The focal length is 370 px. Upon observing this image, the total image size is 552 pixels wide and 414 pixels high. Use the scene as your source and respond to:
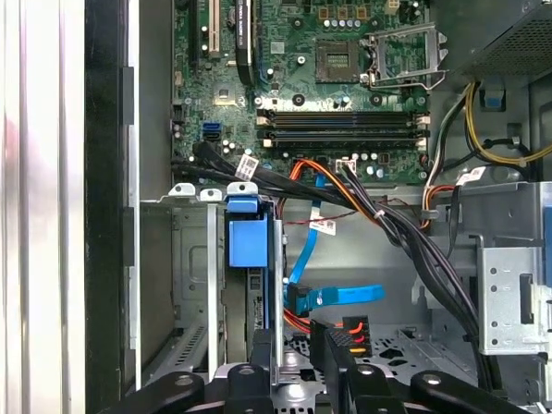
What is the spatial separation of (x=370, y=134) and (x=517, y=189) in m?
0.143

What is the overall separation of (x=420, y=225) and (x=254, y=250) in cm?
21.2

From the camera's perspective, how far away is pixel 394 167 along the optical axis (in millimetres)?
355

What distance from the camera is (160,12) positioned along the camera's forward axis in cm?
31.3

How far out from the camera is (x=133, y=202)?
7.85 inches

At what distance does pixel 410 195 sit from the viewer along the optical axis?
0.361 meters

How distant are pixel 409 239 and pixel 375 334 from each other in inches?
5.12

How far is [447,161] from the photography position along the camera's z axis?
0.364m

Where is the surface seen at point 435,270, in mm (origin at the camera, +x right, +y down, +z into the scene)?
(110, 44, 253)

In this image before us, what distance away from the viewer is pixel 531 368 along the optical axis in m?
0.220

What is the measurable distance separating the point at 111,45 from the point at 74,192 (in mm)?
224

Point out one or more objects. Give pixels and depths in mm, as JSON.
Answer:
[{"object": "cage", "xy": [190, 258], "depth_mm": 365}, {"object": "disk", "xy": [246, 243], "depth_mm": 210}]

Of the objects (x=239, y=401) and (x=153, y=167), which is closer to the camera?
(x=239, y=401)

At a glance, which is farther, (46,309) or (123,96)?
(46,309)

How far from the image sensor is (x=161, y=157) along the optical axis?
0.311 meters

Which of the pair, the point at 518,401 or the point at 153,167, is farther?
the point at 153,167

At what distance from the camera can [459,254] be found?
363mm

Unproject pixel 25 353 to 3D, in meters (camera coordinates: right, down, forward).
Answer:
(-0.254, 0.148, 0.368)
